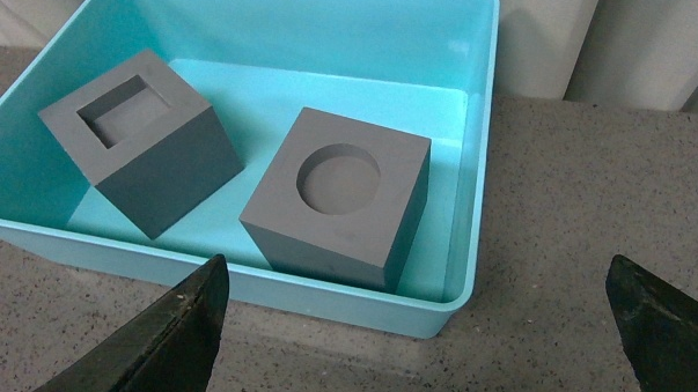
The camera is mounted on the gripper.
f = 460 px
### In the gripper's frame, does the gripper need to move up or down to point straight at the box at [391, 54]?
Down.

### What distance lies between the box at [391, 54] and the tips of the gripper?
325 mm.

